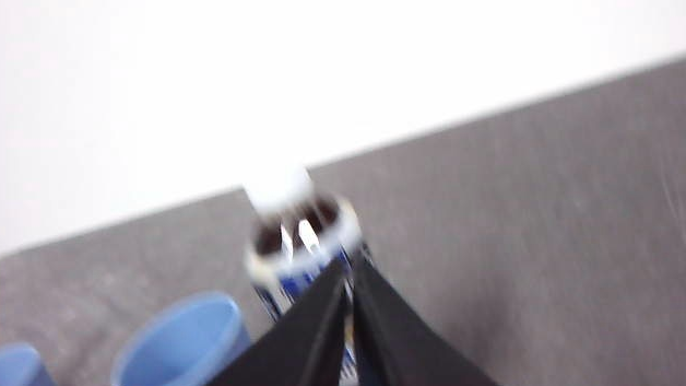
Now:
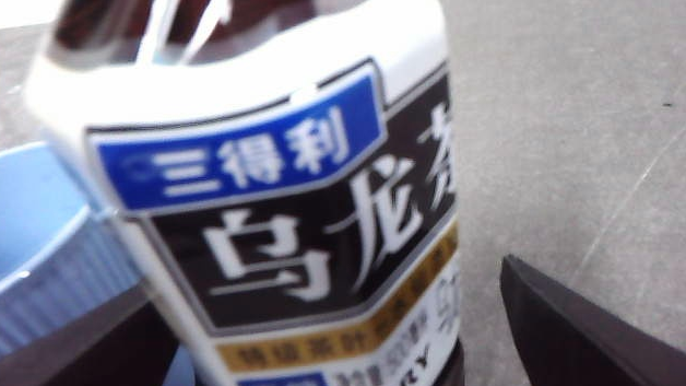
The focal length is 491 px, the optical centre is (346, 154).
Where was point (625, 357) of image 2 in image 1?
on the gripper
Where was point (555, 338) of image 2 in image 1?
on the gripper
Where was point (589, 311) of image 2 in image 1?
on the gripper
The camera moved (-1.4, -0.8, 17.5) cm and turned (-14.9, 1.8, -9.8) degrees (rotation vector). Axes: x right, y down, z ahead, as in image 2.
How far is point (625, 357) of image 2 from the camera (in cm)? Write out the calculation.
Same point in image 1: it moves with the camera, so can't triangulate
Depth by eye ≈ 7.7 cm
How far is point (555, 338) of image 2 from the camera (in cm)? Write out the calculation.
Same point in image 1: it moves with the camera, so can't triangulate
Depth by eye ≈ 9.5 cm
